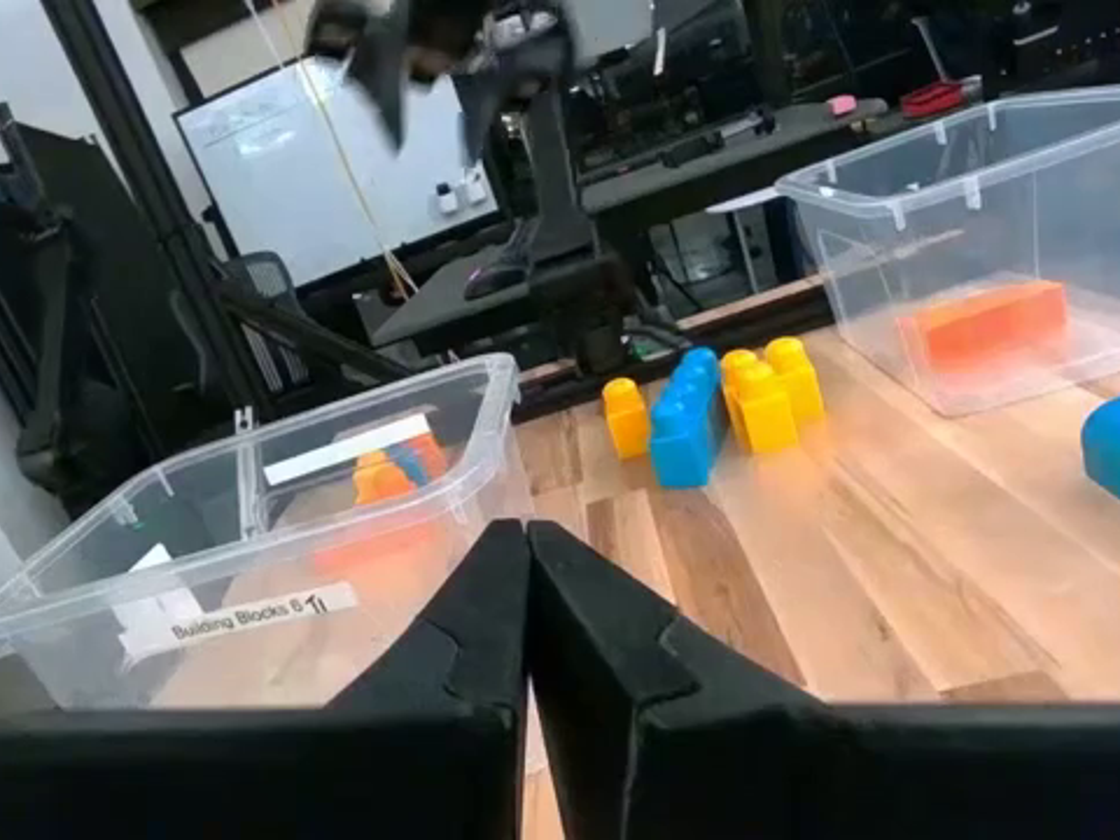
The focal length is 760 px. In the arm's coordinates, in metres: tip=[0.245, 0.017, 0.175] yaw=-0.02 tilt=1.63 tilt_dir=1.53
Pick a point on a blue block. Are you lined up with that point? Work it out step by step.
Blue block: at (1116, 428)
Where the gripper would land, going straight down: below the picture
Offset right in the picture ≈ 0.264 m
Offset up in the picture ≈ 0.241 m
Picture right, in the arm's axes = (cos(yaw), sin(yaw)) = (cos(-0.02), sin(-0.02)) = (1.000, -0.020)
Picture up, in the arm's axes = (-sin(yaw), cos(yaw)) = (0.020, 1.000)
Move = offset right · picture right + offset up · picture up = 0.264 · (1.000, -0.020) + 0.241 · (0.020, 1.000) = (0.269, 0.236) m
Target = tip + move = (0.245, 0.017) + (0.269, 0.236) = (0.514, 0.253) m
Length of the move = √(0.269² + 0.236²) = 0.358 m
Lined up (within 0.02 m)? 0.358 ≥ 0.02, so no
